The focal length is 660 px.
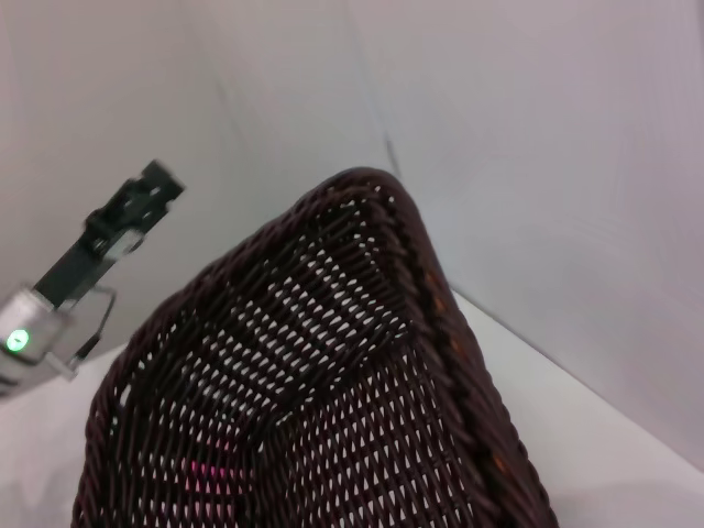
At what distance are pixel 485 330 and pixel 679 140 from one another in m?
0.34

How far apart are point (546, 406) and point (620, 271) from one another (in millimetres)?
155

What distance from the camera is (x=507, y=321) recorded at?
623mm

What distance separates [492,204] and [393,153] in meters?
0.18

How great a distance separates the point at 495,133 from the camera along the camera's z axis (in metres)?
0.48

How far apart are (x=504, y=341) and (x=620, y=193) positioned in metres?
0.26

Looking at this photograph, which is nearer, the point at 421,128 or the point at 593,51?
the point at 593,51

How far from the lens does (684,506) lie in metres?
0.42

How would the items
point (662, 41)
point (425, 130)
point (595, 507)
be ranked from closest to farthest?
point (662, 41), point (595, 507), point (425, 130)

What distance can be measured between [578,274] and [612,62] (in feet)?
0.56

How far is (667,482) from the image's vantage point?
43.7 centimetres

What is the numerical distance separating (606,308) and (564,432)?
4.24 inches

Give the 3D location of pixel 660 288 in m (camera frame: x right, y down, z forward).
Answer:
(0.177, 0.014, 0.395)

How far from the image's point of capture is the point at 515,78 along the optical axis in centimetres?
42.9

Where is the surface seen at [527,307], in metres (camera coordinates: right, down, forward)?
(0.143, 0.036, 0.569)

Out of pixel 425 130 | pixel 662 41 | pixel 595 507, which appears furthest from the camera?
pixel 425 130

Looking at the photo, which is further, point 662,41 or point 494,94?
point 494,94

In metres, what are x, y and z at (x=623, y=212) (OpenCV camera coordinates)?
(0.154, -0.031, 0.393)

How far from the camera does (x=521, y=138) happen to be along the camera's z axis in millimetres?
455

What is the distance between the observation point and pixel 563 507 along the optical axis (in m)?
0.45

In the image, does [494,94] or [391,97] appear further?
[391,97]

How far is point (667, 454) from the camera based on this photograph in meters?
0.46

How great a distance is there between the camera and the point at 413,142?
63.2cm
